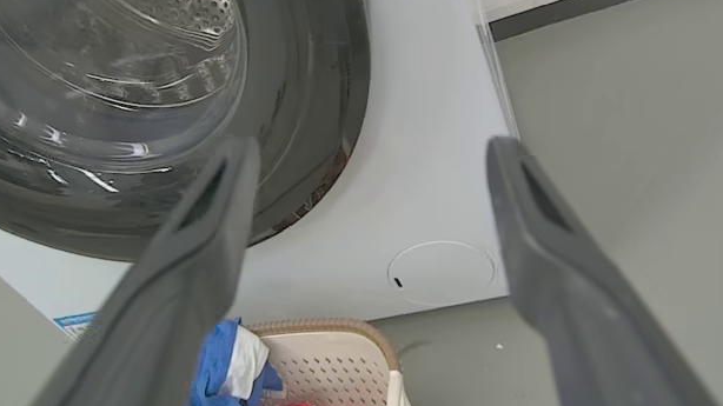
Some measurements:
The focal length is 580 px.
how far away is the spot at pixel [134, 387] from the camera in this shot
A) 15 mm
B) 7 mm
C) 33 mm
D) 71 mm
D)
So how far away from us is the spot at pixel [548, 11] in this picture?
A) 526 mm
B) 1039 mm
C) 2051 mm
B)
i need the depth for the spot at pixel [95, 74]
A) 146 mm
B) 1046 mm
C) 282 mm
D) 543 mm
D)
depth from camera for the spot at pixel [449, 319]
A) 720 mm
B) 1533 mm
A)
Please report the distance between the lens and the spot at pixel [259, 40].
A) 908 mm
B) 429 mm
B)
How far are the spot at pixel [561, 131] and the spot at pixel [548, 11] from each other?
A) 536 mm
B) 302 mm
B)
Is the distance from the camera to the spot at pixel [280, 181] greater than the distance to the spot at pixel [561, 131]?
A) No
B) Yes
A)
